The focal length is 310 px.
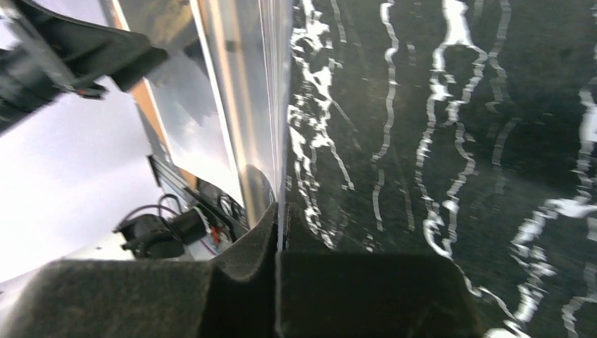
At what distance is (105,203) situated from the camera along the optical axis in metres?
0.752

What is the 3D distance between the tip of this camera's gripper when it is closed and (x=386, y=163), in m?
0.095

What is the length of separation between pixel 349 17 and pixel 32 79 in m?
0.329

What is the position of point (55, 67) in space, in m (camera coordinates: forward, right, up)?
(0.283, -0.228, 0.098)

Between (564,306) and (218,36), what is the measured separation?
32.9 centimetres

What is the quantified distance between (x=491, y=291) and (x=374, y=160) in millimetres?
109

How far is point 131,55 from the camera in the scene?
0.306m

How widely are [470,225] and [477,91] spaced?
0.259ft

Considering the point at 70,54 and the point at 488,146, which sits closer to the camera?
the point at 488,146

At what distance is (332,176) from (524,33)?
6.32 inches

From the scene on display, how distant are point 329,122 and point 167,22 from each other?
11.03 inches

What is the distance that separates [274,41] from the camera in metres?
0.248

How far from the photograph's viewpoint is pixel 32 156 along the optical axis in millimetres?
628

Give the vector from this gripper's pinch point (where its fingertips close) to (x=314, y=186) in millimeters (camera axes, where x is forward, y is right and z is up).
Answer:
(136, 22, 4)

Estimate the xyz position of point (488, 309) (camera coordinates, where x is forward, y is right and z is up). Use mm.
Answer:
(192, 120, -87)

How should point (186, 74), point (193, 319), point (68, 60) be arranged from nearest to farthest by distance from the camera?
point (193, 319)
point (68, 60)
point (186, 74)

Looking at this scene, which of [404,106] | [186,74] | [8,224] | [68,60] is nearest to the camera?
[404,106]

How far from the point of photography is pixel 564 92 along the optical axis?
0.125 meters

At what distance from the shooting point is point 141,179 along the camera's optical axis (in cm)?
79.1

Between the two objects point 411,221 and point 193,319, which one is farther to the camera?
point 411,221

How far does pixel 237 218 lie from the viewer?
474mm

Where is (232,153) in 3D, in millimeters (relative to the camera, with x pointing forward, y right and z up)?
(365, -79, 23)

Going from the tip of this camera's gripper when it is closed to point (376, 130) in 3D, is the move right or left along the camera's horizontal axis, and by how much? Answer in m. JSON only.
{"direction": "right", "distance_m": 0.060}

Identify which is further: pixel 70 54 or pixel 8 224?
pixel 8 224

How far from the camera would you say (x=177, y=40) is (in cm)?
38.2

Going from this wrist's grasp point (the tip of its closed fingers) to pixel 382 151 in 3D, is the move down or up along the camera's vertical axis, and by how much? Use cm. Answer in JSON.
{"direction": "up", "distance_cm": 3.2}

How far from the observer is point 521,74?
0.133 m
